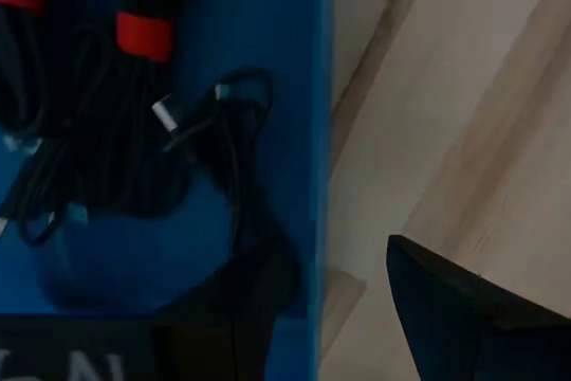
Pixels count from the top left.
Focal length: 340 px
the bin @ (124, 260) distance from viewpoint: 20.7 centimetres
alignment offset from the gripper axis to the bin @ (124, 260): left 12.3 centimetres and down 5.4 centimetres
